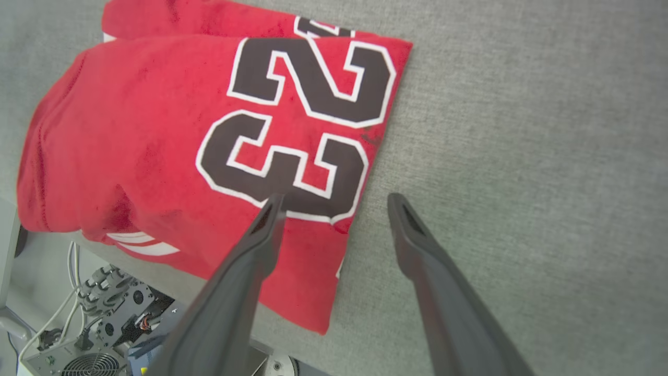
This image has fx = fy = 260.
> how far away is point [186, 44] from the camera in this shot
It's about 0.142 meters away.
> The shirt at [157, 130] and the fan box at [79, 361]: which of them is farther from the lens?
That would be the fan box.
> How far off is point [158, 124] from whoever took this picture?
Roughly 0.137 meters from the viewpoint.
